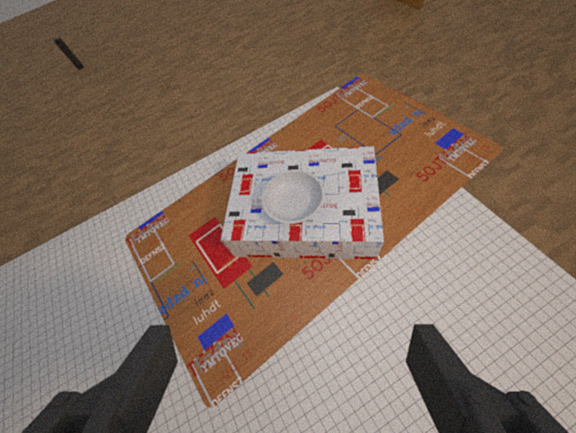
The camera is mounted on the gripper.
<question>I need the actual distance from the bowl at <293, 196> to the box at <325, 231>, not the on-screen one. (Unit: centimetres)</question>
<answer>Around 6.4 centimetres.</answer>
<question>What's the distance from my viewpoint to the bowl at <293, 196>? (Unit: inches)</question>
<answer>Around 13.6 inches.</answer>
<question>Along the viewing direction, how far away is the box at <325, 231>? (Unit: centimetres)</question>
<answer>Around 31.8 centimetres.</answer>
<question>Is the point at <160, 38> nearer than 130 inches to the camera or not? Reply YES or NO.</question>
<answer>YES.</answer>
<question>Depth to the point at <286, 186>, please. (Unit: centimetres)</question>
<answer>Around 35.2 centimetres.</answer>
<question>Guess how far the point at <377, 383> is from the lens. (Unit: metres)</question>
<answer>Around 0.289 metres.</answer>
